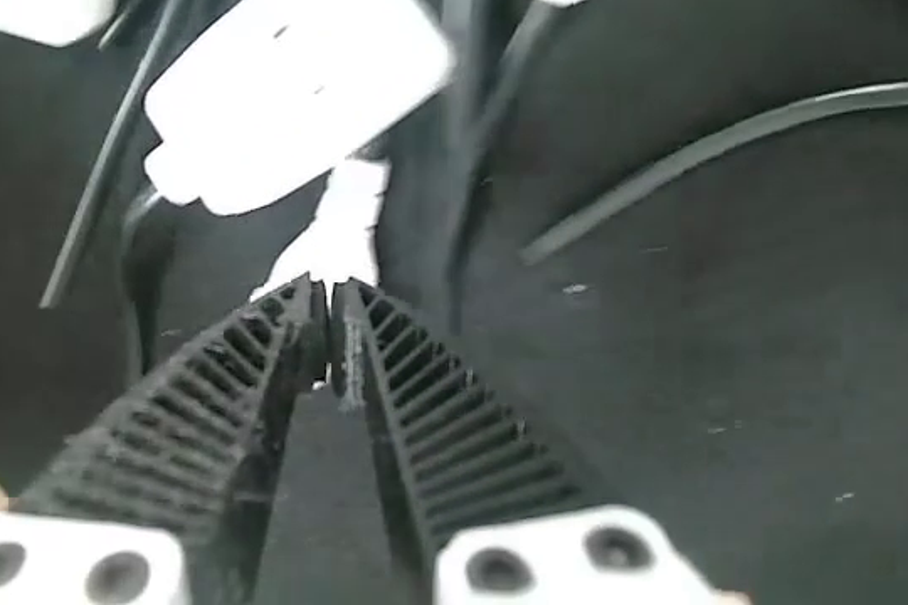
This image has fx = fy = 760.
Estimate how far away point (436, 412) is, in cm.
9.7
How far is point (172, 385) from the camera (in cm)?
10.0
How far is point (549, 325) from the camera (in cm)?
16.4
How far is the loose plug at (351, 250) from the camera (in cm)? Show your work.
Real size ≈ 1.7 cm
Edges: (311, 224), (377, 267)
Size in pixels = √((377 - 311)² + (267 - 224)²) = 79 px
Depth = focal length · real size / size in pixels = 760 · 1.7 / 79 = 16.4 cm
